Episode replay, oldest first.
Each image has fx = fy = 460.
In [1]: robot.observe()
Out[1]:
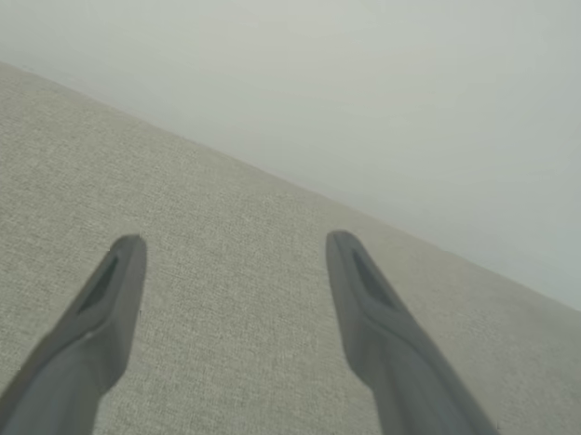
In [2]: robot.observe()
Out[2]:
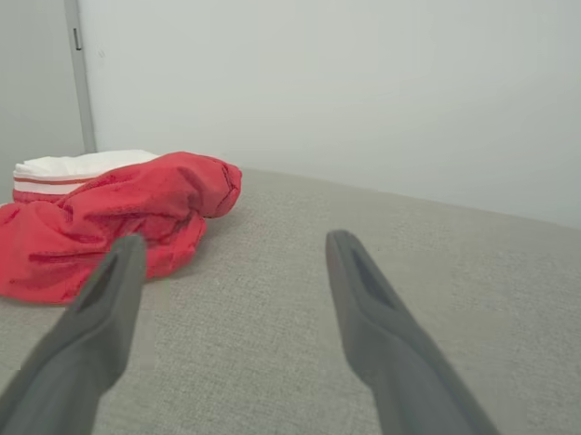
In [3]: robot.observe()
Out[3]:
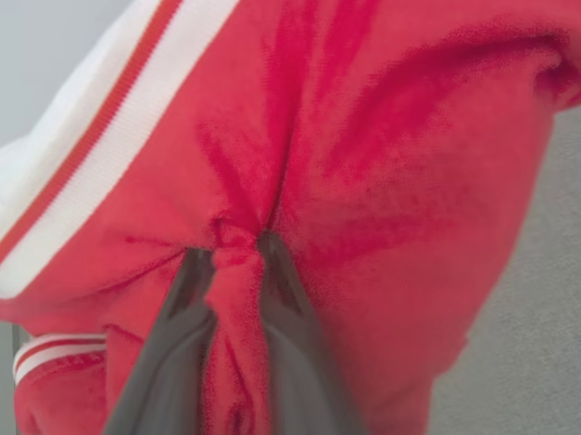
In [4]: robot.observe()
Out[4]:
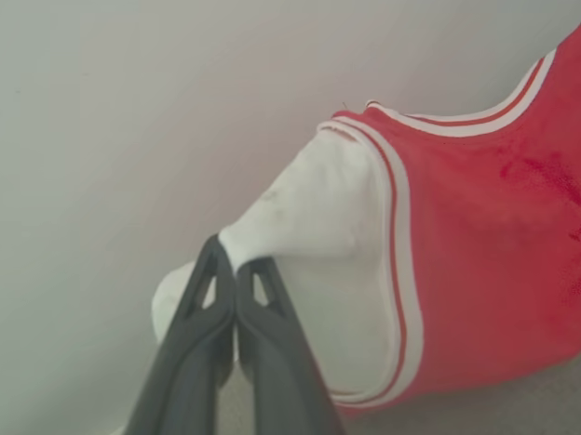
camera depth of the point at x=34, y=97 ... 29cm
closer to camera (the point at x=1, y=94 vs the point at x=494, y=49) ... the point at x=1, y=94
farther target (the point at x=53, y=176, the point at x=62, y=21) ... the point at x=53, y=176
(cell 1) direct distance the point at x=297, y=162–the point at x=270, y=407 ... 46cm
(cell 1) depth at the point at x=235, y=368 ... 25cm
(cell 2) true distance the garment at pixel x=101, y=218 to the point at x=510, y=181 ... 57cm
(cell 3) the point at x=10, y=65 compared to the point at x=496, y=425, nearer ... the point at x=496, y=425
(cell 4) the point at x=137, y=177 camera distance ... 35cm
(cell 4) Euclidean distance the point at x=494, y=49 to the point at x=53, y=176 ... 39cm
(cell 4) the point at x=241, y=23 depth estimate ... 32cm
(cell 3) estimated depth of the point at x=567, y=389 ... 31cm
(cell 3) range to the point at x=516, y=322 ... 33cm
